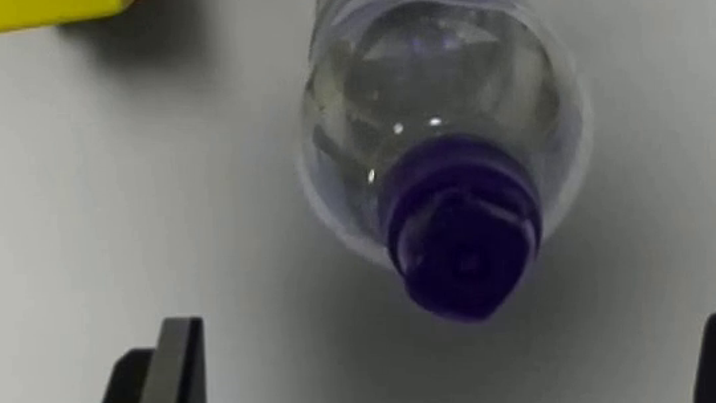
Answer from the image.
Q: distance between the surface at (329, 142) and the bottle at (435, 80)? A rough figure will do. Roughly 3 centimeters in a straight line.
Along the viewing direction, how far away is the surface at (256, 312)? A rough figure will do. That's 46 centimeters.
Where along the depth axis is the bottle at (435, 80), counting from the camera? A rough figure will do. Roughly 21 centimeters.
